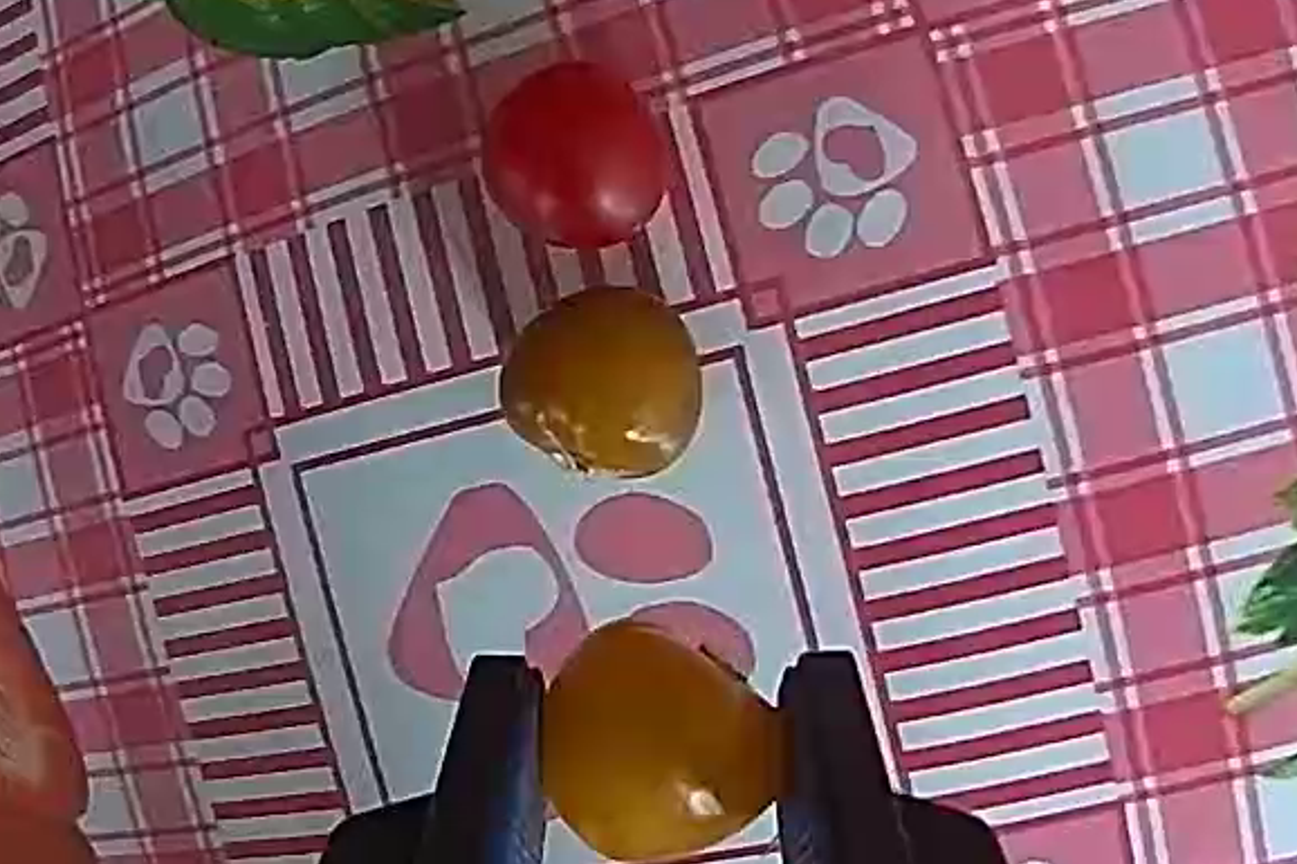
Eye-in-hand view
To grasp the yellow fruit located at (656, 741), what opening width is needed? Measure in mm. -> Just about 21 millimetres.
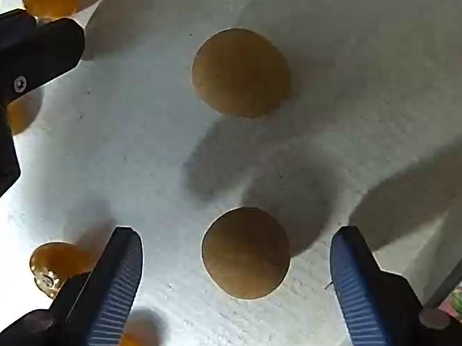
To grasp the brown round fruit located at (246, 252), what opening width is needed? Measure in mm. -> Just about 26 millimetres.
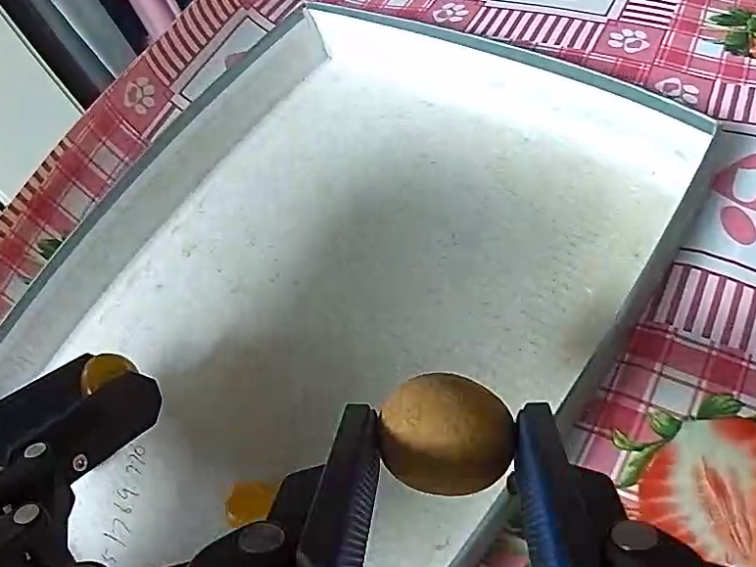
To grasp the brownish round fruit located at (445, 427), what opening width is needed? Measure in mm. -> Just about 25 millimetres.
